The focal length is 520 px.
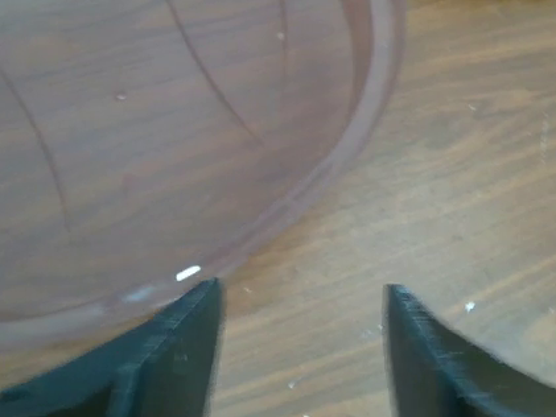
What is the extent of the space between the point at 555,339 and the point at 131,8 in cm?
44.4

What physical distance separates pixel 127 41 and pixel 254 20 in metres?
0.108

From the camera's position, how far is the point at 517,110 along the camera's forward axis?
0.428 m

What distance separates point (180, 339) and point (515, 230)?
1.217ft

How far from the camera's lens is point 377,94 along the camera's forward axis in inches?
12.57

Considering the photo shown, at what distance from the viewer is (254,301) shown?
39.6 cm

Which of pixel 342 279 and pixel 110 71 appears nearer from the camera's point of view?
pixel 342 279

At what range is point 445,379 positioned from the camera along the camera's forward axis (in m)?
0.077

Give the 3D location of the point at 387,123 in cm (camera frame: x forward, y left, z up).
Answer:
(42.6, -9.2, 7.2)

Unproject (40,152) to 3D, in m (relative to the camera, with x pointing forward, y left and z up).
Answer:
(0.423, 0.186, 0.044)

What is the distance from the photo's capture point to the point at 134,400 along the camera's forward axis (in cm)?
7.8

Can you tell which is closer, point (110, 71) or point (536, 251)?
point (536, 251)

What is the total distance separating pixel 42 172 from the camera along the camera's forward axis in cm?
41.9

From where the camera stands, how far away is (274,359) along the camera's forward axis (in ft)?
1.266

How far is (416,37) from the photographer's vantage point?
444mm

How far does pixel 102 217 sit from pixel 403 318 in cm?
34.0

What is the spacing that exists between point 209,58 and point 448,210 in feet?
0.775

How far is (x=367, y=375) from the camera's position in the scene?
1.253 feet

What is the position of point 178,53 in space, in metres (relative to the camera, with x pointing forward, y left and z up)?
(0.442, 0.082, 0.130)

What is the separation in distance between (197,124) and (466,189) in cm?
22.7
